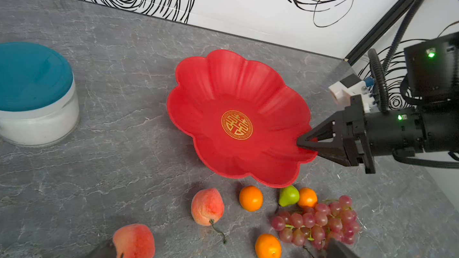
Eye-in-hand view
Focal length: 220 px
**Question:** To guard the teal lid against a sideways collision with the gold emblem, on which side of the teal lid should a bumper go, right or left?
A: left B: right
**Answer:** B

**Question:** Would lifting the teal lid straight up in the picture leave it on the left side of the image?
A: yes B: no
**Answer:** A

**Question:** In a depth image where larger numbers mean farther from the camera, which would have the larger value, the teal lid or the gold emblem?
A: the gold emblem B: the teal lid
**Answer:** A

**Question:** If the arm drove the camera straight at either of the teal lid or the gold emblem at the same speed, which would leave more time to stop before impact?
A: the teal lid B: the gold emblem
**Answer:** B

